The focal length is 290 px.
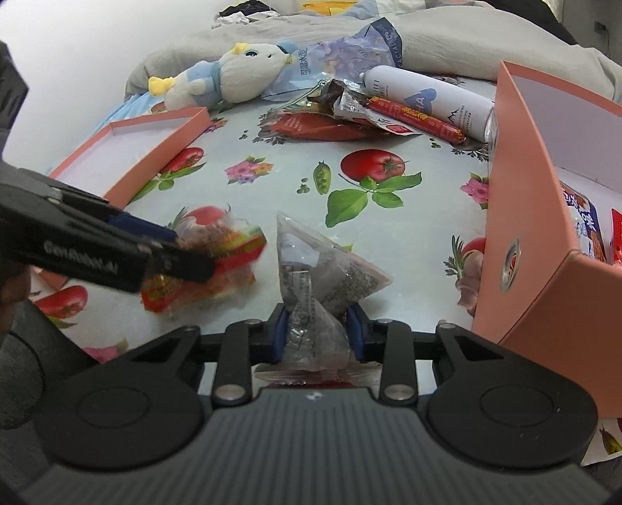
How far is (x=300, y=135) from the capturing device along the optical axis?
0.344 metres

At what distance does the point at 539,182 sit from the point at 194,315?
0.222m

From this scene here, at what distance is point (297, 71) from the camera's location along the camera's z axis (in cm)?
43.3

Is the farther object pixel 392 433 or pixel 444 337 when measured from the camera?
pixel 444 337

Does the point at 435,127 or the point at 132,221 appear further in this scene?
the point at 435,127

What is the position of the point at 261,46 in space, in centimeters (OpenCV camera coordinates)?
(-9.5, -33.9, 41.9)

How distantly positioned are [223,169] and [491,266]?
0.961 ft

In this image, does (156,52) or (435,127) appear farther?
(156,52)

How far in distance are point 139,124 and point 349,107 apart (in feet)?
1.404

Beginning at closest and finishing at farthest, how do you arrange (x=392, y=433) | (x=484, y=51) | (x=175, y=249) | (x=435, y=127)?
(x=392, y=433)
(x=175, y=249)
(x=435, y=127)
(x=484, y=51)

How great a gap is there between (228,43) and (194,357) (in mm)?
765

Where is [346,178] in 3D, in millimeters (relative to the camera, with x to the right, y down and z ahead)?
(31, -61, 284)

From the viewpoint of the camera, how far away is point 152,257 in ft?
0.397

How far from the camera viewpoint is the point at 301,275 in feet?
0.408

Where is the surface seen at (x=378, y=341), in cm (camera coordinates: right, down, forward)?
(2.2, 3.5, 9.3)

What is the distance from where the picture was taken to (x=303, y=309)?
0.122 m

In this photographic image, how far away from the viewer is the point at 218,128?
41.8cm

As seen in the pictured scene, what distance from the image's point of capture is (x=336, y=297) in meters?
0.132

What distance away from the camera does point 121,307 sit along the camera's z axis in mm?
204

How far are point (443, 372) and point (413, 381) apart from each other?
0.060 feet

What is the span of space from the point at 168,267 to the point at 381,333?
0.112m

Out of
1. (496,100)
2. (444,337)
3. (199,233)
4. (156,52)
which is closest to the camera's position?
(444,337)

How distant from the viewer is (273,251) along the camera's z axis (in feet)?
0.749
